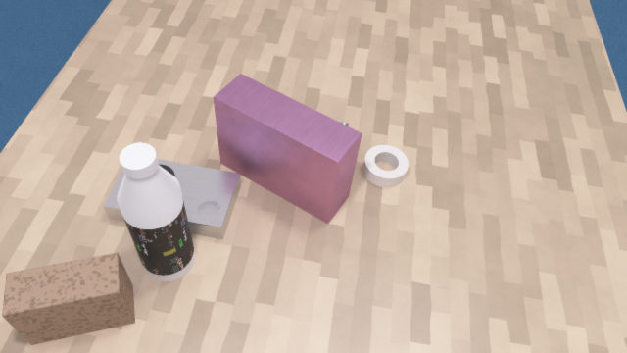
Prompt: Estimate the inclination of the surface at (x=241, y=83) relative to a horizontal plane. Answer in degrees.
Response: 0°

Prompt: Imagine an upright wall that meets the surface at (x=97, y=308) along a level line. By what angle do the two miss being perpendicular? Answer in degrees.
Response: 90°

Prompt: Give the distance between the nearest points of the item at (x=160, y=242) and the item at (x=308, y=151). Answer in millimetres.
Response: 113 mm

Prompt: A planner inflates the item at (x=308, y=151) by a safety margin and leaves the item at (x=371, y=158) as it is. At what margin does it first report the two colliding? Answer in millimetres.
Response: 38 mm

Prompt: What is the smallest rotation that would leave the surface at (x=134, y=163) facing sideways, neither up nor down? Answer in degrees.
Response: 90°

